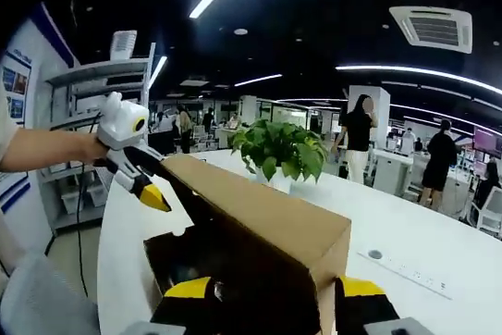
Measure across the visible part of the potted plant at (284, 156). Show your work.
Real span ≈ 34.2 cm
Endpoints: (234, 136), (321, 171)
Span in pixels = sqrt((321 - 234)^2 + (171 - 136)^2) = 94 px
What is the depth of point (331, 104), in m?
5.50
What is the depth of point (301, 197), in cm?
78.3
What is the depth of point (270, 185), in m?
0.73
